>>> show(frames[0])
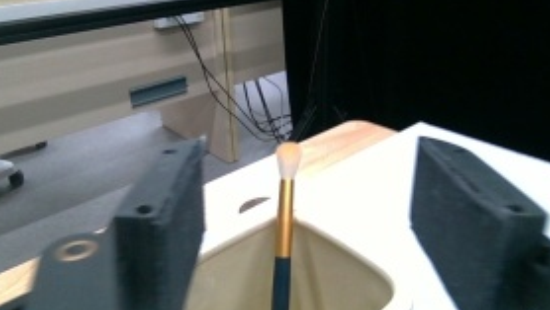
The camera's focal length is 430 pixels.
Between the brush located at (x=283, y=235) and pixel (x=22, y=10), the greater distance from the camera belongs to pixel (x=22, y=10).
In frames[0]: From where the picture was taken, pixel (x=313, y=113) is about 136.6 centimeters away.
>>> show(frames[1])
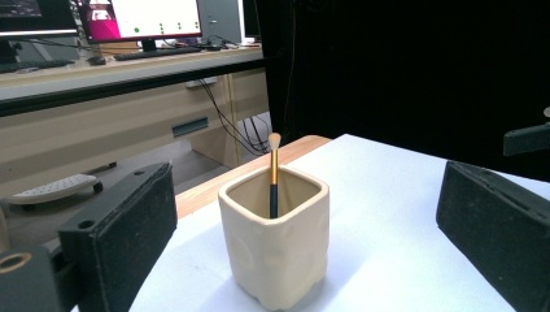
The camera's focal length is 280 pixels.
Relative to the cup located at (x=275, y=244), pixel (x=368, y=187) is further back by 22.3 centimeters.
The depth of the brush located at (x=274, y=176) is 28.1 centimeters.
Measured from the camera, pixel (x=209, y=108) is 154.2 centimeters away.
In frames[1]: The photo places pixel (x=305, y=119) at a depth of 147.8 centimeters.
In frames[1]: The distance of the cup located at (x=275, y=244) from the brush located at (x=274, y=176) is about 8.1 centimeters.
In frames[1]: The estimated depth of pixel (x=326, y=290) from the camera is 27.7 centimeters.
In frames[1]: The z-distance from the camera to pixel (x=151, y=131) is 137.8 centimeters.
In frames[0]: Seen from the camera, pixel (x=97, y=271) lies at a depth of 6.0 centimeters.
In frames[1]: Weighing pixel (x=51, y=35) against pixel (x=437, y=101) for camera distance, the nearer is pixel (x=437, y=101).
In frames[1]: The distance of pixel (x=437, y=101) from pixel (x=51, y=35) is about 169.8 centimeters.
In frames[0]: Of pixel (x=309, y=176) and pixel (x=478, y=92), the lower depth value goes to pixel (x=309, y=176).
